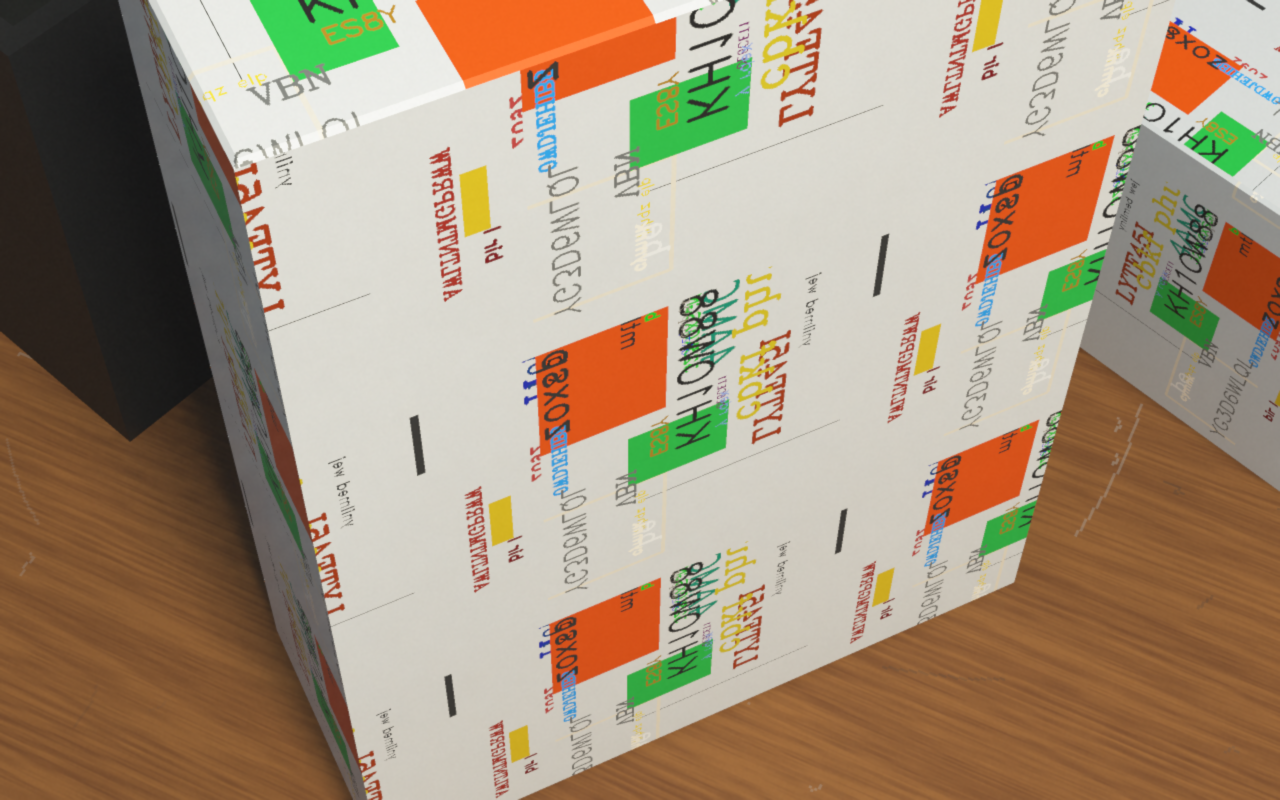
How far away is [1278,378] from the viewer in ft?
1.523

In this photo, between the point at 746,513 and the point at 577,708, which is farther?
the point at 577,708

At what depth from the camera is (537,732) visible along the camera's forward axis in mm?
425

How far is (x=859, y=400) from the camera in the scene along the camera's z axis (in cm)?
38.4

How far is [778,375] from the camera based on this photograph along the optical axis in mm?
366

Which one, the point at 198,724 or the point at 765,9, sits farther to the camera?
the point at 198,724

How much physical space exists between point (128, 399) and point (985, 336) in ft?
0.639

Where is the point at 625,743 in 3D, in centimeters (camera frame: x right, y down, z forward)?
(-0.3, 6.8, 44.7)

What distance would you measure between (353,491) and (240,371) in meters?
0.029

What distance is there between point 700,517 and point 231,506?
0.136 m

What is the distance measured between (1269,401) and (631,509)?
6.44 inches

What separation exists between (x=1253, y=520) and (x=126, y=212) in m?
0.244

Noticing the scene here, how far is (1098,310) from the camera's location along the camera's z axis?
0.496 meters

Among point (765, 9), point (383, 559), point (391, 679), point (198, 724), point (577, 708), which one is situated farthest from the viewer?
point (198, 724)

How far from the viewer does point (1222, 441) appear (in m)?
0.491

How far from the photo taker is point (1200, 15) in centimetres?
46.5

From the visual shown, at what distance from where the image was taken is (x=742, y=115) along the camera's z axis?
309mm

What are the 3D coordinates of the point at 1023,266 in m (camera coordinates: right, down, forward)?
(0.064, -0.022, 0.375)

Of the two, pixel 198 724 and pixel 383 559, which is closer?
pixel 383 559

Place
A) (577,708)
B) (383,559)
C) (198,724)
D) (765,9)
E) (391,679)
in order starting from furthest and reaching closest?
(198,724), (577,708), (391,679), (383,559), (765,9)

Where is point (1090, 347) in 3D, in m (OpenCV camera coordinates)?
(0.101, -0.012, 0.506)

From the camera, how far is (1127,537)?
1.577ft
